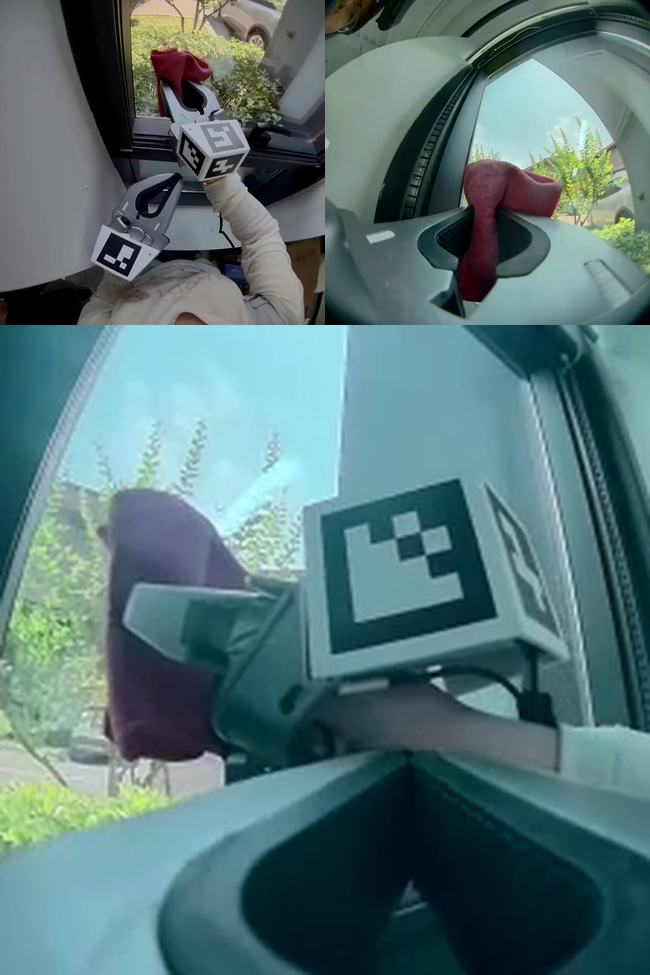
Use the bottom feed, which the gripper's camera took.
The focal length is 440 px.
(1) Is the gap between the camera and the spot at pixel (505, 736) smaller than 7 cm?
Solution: nope
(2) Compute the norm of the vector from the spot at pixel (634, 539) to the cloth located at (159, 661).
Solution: approx. 67.5 cm
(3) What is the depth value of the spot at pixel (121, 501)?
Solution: approx. 22.8 cm
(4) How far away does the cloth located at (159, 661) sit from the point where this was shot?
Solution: approx. 21.2 cm
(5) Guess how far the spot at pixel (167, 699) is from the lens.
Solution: approx. 20.7 cm
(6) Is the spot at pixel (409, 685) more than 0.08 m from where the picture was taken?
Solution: yep
